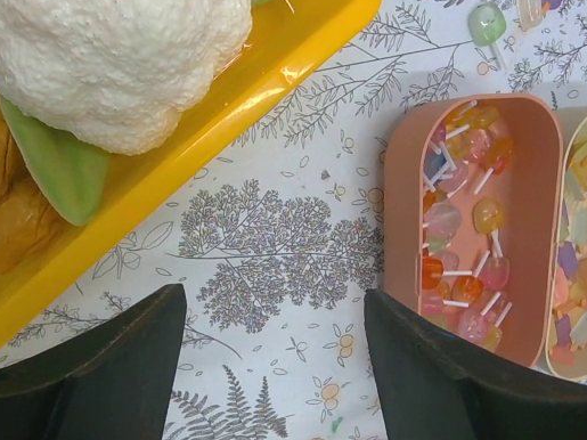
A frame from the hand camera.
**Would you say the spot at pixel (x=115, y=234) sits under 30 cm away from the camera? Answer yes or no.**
yes

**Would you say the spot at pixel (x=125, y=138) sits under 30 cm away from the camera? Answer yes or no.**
yes

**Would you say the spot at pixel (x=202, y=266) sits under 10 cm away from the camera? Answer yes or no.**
no

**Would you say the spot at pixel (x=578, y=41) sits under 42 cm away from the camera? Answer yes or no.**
yes

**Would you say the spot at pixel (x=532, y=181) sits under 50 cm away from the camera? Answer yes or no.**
yes

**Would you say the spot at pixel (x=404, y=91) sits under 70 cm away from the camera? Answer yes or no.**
yes

